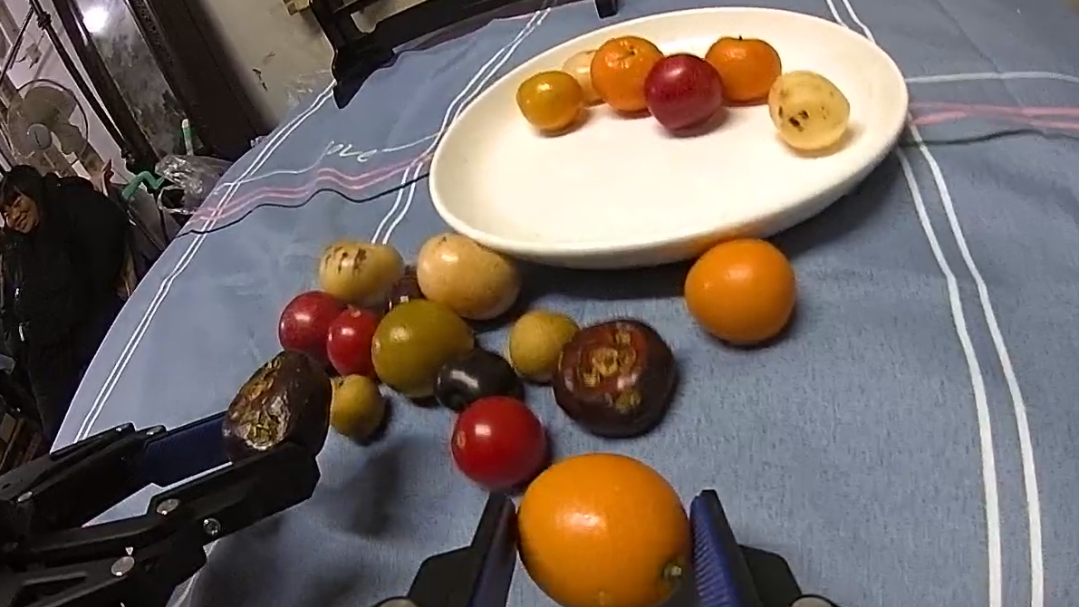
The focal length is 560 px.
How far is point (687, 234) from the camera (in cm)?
18.8
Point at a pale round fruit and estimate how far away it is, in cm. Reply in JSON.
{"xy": [806, 107], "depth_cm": 22.0}
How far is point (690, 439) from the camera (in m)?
0.177
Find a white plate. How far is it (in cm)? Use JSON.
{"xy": [611, 193], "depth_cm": 26.6}
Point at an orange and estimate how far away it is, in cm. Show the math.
Pixel: (601, 525)
Endpoints: (519, 535), (689, 535)
Apparent size = 689 - 519 = 170 px
True size ~ 3.4 cm
Depth = focal length * true size / apparent size = 560 * 3.4 / 170 = 11.2 cm
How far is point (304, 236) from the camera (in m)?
0.336
